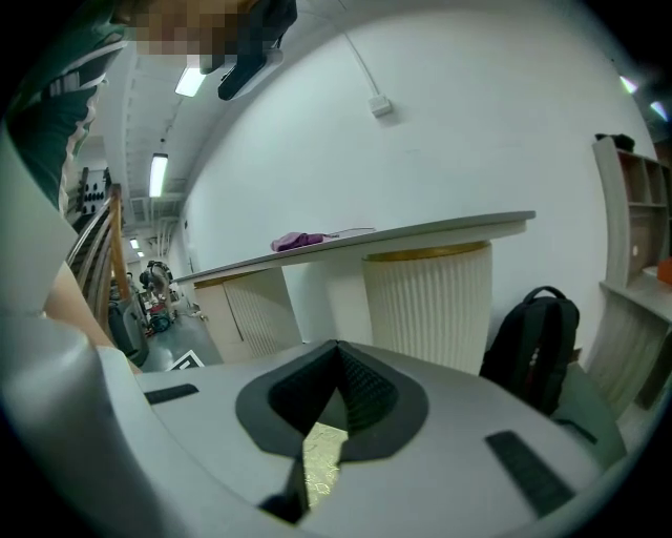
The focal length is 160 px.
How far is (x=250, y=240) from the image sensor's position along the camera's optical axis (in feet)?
3.559

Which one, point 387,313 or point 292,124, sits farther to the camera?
point 292,124

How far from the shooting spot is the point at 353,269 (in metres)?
0.745

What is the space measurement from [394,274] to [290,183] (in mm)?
816

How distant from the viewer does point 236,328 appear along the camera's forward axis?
480 mm

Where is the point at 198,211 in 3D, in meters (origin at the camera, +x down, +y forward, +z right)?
(-0.728, 1.612, -1.801)

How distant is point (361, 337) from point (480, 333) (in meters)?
0.658

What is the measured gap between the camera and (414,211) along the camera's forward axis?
0.550m

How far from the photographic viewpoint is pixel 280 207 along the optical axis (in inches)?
34.15

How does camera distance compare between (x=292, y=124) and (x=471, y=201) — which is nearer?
(x=471, y=201)

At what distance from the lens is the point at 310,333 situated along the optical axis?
1007 millimetres

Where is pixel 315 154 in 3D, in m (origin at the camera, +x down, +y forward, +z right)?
(-0.559, 0.687, -0.110)

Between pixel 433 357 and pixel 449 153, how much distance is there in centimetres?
65.4

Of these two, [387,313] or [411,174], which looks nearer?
[387,313]

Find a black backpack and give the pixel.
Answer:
(534, 336)

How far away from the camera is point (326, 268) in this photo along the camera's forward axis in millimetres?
825

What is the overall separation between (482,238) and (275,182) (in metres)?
1.010

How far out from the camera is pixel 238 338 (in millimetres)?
487
